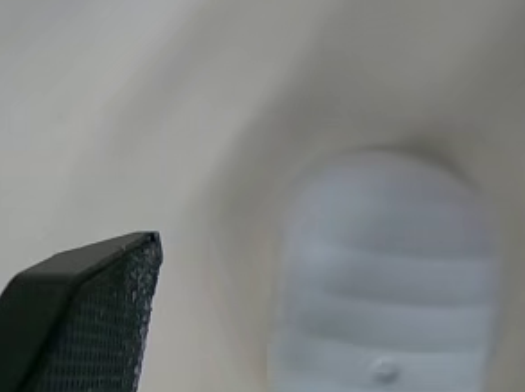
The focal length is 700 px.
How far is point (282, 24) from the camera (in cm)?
13.5
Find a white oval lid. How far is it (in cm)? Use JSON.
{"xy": [382, 314], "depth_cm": 13.2}
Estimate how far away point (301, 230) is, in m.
0.135
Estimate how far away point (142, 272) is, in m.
0.096
